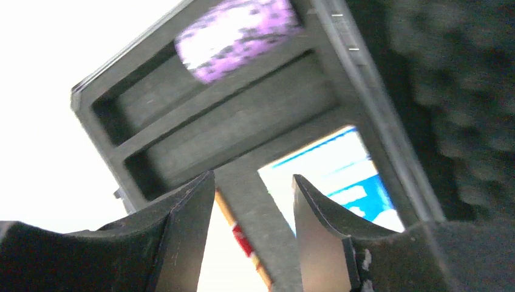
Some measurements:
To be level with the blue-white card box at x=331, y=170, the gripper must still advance 1.4 centimeters.
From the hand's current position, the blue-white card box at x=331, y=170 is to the right.
